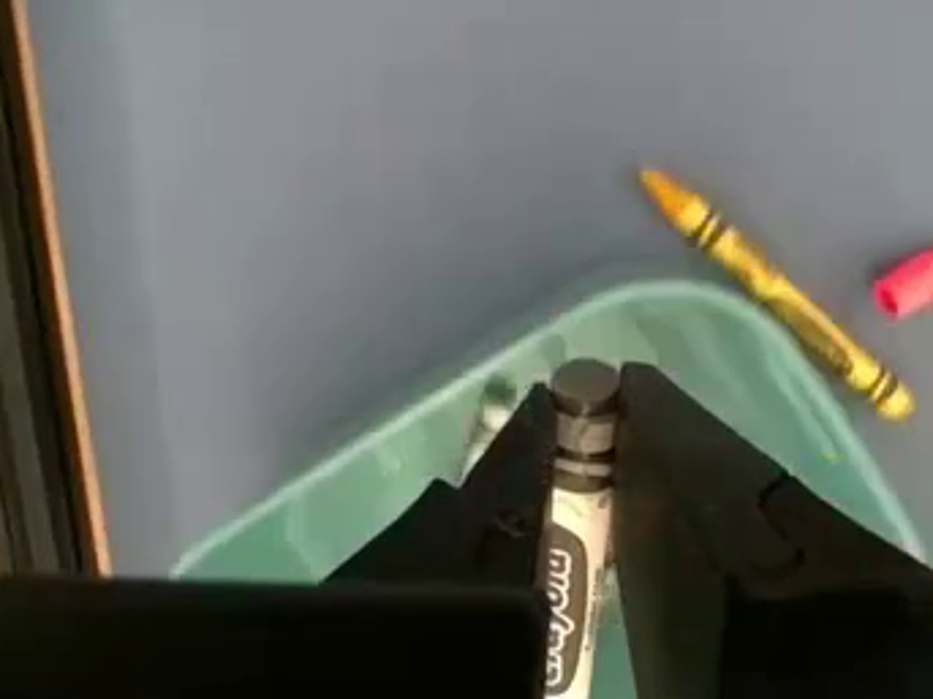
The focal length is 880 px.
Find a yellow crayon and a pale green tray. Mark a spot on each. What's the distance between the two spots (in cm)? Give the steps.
Yellow crayon: pixel (694, 218), depth ~ 21.5 cm
Pale green tray: pixel (689, 327), depth ~ 22.4 cm
Offset across the image ~ 2.7 cm
Depth offset = 22.4 - 21.5 = 0.9 cm
Distance = sqrt(offset across the image**2 + depth offset**2) = sqrt(2.7**2 + 0.9**2) = 2.8 cm
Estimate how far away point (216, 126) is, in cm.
22.8
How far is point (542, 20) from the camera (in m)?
0.214
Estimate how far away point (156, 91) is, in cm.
22.7
